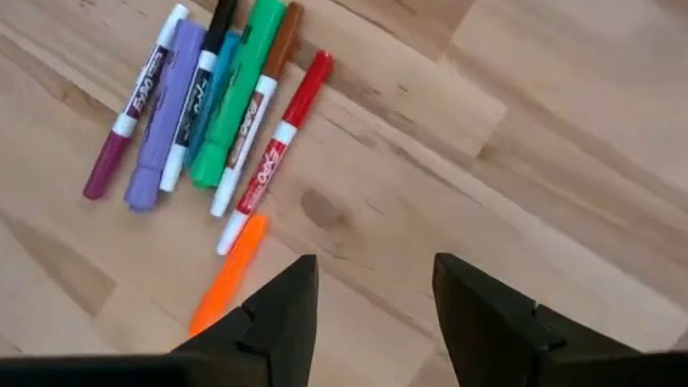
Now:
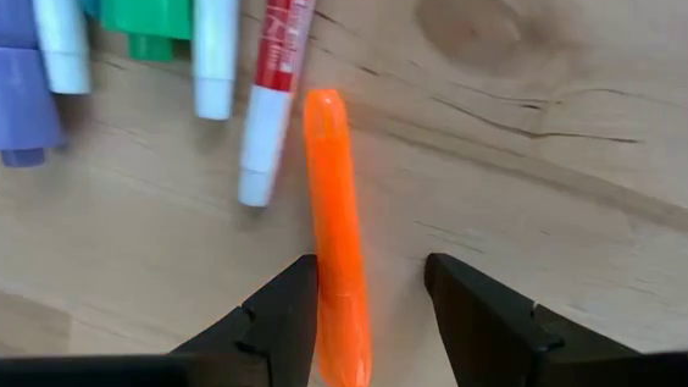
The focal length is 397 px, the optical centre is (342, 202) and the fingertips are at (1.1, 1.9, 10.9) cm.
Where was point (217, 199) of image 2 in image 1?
[205, 247]
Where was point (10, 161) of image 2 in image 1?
[132, 209]
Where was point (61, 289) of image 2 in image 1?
[121, 271]
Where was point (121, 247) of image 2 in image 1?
[157, 257]
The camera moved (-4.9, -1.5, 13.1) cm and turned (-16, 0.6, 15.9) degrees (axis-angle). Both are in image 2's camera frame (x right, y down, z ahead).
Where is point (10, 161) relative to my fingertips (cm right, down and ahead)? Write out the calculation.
In image 1: (132, 209)
Lens distortion: small
Without the rotation = (132, 209) rotated by (16, -0.6, -15.9) degrees = (118, 157)
Parallax in x = 118 - 10 = 108 px
Pixels from centre = 118 - 342 = -224 px
Depth = (focal length × move right - pixels from centre × move ahead) / parallax = (397 × (-4.9) - (-224) × 13.1) / 108 = (-1945.3 - (-2934.4)) / 108 = 989.1 / 108 = 9.2 cm
Right of the camera = (x - centre x) × depth / focal length = (10 - 342) × 9.2 / 397 = -7.7 cm
Down from the camera = (y - centre y) × depth / focal length = (161 - 202) × 9.2 / 397 = -1.0 cm
Offset = (right, down, depth) - fingertips = (-7.7, -1.0, 9.2) - (1.1, 1.9, 10.9) = (-8.8, -2.9, -1.7) cm
Is that point where the fingertips would close? no
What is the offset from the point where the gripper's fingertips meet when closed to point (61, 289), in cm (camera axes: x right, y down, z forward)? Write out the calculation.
In image 1: (121, 271)
Lens distortion: small
Without the rotation = (121, 271) rotated by (16, -0.6, -15.9) degrees = (134, 218)
Parallax in x = 134 - 61 = 73 px
Pixels from centre = 134 - 342 = -208 px
Depth = (focal length × move right - pixels from centre × move ahead) / parallax = (397 × (-4.9) - (-208) × 13.1) / 73 = (-1945.3 - (-2724.8)) / 73 = 779.5 / 73 = 10.7 cm
Right of the camera = (x - centre x) × depth / focal length = (61 - 342) × 10.7 / 397 = -7.6 cm
Down from the camera = (y - centre y) × depth / focal length = (289 - 202) × 10.7 / 397 = 2.3 cm
Offset = (right, down, depth) - fingertips = (-7.6, 2.3, 10.7) - (1.1, 1.9, 10.9) = (-8.7, 0.4, -0.2) cm
Is that point where the fingertips would close? no
